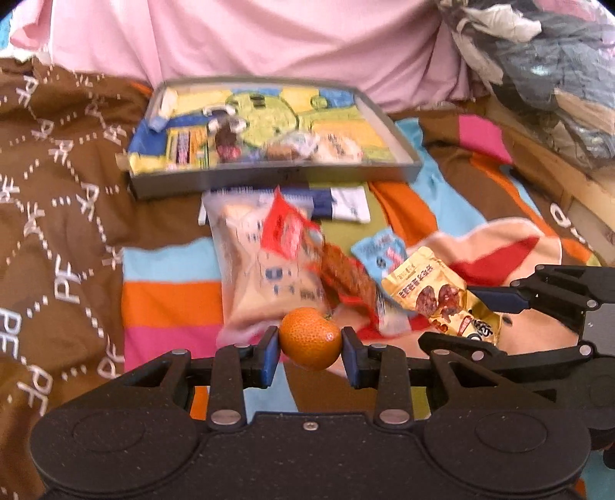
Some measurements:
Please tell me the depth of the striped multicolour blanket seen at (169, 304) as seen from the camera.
~21.0 centimeters

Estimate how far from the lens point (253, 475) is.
~4.0 centimeters

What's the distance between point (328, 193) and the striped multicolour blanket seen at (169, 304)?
~18.9 centimeters

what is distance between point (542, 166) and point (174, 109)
~62.7 centimeters

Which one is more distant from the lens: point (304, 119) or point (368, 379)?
point (304, 119)

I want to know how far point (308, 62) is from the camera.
~41.1 centimeters

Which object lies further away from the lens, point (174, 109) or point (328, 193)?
point (174, 109)

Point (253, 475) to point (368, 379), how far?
~7.1 centimeters

